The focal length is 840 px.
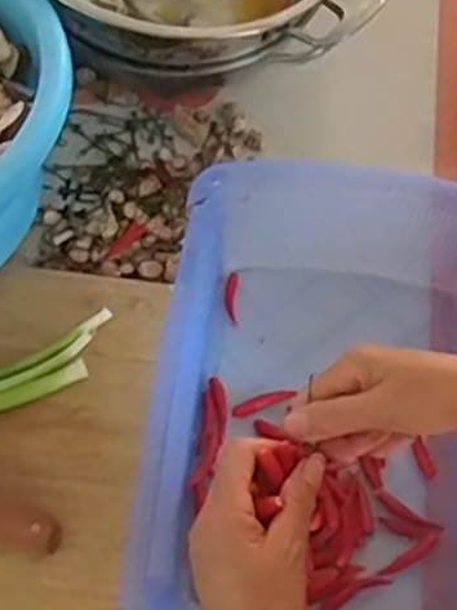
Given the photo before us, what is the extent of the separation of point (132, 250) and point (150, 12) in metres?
0.223

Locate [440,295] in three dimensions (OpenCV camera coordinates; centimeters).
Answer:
(19.0, -0.8, 74.8)

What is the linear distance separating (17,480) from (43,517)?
4.0 centimetres

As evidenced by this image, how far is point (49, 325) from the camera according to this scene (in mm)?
710

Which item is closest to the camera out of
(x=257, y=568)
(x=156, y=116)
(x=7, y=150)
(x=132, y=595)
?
(x=257, y=568)

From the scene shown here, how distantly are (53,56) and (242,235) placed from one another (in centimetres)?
21.5

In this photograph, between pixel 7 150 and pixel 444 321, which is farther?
pixel 444 321

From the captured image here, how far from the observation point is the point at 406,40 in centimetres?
93.9

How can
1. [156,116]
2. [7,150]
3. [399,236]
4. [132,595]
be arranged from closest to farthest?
[132,595], [7,150], [399,236], [156,116]

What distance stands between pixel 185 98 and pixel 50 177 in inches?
5.93

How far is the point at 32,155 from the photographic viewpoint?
25.09 inches

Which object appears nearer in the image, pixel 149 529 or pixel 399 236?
pixel 149 529

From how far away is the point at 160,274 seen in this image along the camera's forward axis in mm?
739

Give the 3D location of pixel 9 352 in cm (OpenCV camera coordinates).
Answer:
(-18.2, 4.0, 71.7)

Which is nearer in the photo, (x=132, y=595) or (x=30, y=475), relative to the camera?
(x=132, y=595)

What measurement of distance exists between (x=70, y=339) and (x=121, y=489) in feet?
0.424

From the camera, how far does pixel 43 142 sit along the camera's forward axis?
2.100ft

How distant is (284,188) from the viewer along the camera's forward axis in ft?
2.353

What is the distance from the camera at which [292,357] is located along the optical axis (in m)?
0.731

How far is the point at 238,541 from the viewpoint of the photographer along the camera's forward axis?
42.1 centimetres

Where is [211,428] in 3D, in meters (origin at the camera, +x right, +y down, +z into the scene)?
(-0.014, 0.102, 0.695)

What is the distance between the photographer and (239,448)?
17.79 inches

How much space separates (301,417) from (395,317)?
312 millimetres
